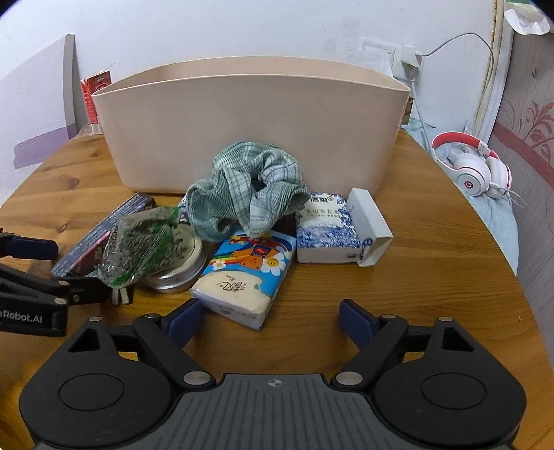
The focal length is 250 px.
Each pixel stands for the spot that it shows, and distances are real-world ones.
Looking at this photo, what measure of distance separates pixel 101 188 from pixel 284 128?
241 mm

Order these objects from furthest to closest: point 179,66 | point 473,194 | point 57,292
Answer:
point 473,194, point 179,66, point 57,292

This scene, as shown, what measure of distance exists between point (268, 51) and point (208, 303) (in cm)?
60.2

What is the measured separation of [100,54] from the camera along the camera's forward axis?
451 mm

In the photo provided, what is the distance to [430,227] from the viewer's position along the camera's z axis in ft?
0.740

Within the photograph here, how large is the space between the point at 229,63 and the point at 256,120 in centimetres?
21.5

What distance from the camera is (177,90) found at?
6.05 inches

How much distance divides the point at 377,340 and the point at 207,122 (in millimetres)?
179

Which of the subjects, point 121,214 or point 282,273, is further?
point 121,214

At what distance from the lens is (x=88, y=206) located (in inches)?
9.45

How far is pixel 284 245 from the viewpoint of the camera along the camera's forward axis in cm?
17.1

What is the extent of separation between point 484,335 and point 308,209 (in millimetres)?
177

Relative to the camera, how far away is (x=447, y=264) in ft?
0.630

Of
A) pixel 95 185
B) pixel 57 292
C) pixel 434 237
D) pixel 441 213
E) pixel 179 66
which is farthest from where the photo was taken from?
pixel 179 66

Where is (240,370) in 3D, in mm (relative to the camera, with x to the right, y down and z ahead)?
(-19, 73, 134)

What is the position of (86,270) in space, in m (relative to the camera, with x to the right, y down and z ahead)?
(-0.143, 0.020, 0.158)

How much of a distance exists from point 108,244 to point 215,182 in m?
0.084

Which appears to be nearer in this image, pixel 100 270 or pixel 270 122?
pixel 100 270

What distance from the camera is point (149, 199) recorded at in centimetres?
20.6

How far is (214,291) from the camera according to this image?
0.479 ft

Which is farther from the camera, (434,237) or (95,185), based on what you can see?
(95,185)

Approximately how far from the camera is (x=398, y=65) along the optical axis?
47.7 centimetres

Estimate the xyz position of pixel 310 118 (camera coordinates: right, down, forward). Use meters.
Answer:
(0.026, -0.090, 0.170)
